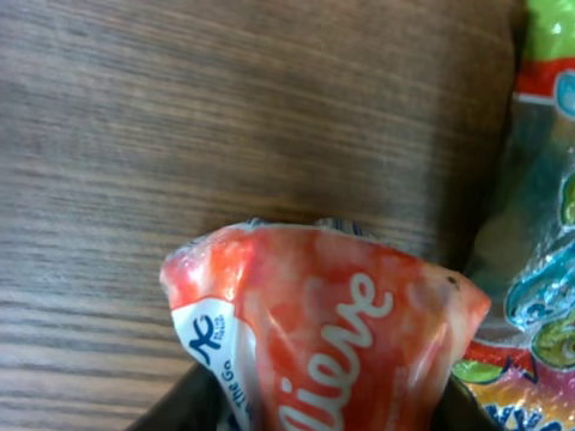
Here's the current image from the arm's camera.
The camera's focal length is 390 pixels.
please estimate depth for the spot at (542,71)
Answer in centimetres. 7.5
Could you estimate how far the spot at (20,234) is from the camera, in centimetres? 9.3
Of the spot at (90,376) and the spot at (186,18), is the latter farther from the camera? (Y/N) N
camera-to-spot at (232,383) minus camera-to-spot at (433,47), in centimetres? -2.1
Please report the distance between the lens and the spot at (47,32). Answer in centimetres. 8.0
